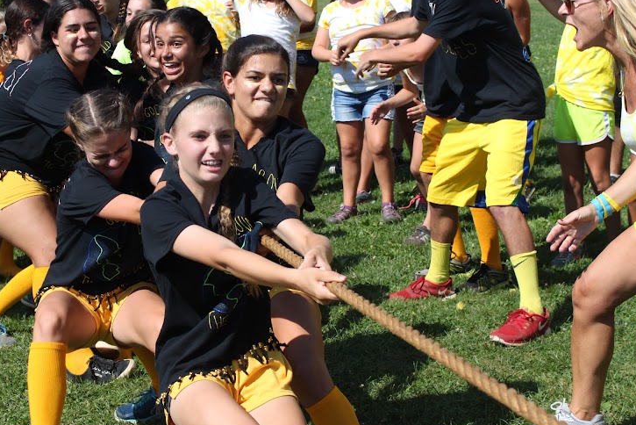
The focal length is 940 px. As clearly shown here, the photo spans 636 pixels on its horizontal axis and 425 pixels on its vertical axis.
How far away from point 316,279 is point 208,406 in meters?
0.65

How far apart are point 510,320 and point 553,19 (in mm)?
22988

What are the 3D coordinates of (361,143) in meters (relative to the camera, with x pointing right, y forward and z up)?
(0.39, 8.41, 0.62)

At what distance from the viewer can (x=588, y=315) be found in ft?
13.0

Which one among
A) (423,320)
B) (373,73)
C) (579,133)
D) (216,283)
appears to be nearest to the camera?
(216,283)

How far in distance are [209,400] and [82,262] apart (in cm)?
128

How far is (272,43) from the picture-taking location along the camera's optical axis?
4278mm

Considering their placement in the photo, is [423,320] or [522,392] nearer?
[522,392]

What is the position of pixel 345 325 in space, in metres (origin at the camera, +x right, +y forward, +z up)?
(0.16, 5.77, -0.69)

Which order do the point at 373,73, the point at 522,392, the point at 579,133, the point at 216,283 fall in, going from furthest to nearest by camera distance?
the point at 373,73 > the point at 579,133 > the point at 522,392 > the point at 216,283

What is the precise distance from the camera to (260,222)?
11.7 feet

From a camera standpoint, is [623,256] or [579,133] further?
[579,133]

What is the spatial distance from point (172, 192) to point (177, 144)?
186mm

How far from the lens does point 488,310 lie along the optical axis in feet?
19.6

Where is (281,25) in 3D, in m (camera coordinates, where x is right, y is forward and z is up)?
(-0.32, 8.20, 1.65)

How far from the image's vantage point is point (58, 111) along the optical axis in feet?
16.3

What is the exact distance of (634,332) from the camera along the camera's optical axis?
548 cm

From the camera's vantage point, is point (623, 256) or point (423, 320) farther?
point (423, 320)

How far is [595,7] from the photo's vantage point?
3.76m

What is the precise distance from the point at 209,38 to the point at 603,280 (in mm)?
2462

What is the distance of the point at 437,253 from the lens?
6.24 metres

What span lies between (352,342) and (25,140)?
2221mm

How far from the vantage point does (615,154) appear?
859 cm
